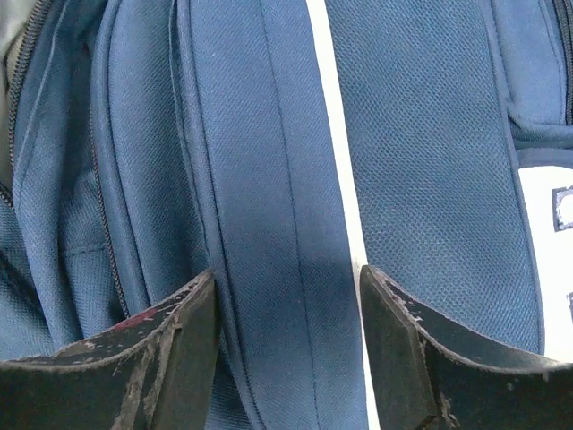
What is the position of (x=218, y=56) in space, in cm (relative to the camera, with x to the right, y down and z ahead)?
(-2.4, -5.6, 13.9)

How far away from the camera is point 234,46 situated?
14.1cm

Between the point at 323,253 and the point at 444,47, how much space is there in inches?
4.42

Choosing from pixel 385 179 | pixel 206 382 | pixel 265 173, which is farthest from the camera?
pixel 385 179

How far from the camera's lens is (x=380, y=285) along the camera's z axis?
11.7 centimetres

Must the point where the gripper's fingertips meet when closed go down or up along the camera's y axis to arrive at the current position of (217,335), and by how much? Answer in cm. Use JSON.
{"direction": "down", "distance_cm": 1.9}

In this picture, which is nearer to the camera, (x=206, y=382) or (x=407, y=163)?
(x=206, y=382)

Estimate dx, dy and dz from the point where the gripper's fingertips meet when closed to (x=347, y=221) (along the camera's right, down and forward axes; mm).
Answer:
(22, -19, 3)

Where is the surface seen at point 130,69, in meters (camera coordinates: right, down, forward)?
(-0.061, -0.057, 0.155)

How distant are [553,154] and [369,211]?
0.462ft

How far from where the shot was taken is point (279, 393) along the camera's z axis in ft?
0.461

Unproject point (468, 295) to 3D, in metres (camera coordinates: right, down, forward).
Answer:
(0.080, 0.035, 0.166)

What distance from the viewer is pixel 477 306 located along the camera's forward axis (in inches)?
6.50

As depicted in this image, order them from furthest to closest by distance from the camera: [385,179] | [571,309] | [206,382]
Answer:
[571,309] → [385,179] → [206,382]

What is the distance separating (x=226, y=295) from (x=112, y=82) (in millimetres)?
94

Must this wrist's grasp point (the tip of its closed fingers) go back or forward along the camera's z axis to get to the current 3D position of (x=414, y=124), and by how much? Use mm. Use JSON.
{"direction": "forward", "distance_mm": 23}

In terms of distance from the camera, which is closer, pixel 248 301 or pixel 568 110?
pixel 248 301

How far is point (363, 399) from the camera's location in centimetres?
15.5

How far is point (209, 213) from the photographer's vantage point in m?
0.135

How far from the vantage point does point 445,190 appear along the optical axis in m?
0.170

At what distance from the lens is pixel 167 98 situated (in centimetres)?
15.4

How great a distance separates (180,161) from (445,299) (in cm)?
12.4

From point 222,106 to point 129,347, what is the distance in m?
0.091

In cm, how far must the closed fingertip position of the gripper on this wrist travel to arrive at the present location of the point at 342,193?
3.6

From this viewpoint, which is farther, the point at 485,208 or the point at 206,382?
the point at 485,208

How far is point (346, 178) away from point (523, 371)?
11.8 cm

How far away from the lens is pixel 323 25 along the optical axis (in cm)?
16.1
